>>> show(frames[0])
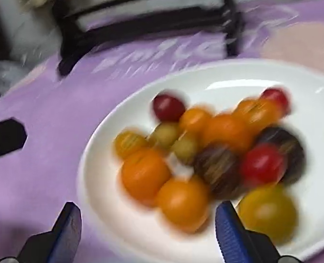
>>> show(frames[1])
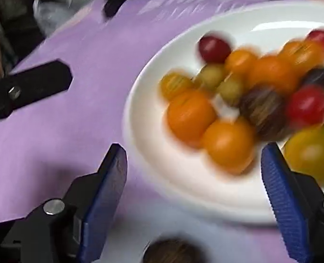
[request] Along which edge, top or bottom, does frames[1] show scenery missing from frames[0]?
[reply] bottom
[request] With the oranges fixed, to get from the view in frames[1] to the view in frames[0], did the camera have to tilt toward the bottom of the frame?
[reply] no
